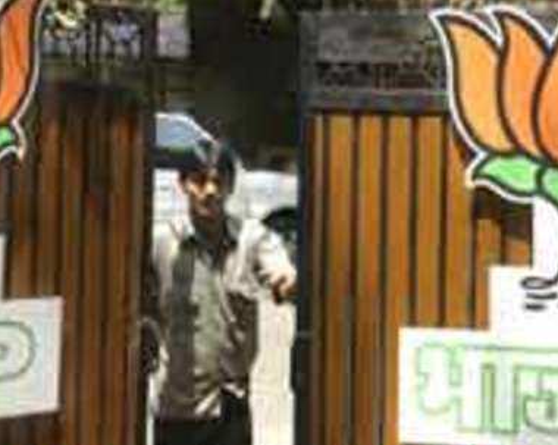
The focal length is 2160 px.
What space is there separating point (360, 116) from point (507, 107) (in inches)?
18.5

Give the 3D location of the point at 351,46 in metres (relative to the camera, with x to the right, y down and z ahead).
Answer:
(0.22, -0.54, 6.61)

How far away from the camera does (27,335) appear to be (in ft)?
21.2

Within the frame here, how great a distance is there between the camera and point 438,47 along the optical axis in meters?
6.55

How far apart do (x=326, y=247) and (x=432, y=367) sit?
494 millimetres

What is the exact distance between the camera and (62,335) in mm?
6611

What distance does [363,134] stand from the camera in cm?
663

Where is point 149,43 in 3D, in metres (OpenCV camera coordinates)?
(-0.41, -0.57, 6.85)

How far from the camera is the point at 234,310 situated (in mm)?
7150

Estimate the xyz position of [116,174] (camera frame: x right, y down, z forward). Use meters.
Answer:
(-0.51, -0.15, 6.79)

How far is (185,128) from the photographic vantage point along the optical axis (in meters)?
19.3

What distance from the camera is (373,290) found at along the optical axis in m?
6.64

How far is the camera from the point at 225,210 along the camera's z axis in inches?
284

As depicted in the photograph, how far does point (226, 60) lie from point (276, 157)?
131 centimetres

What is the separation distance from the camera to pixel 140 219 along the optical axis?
690cm

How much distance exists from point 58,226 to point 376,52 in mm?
1113

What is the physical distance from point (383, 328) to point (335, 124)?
0.65 metres

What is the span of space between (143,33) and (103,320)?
36.2 inches
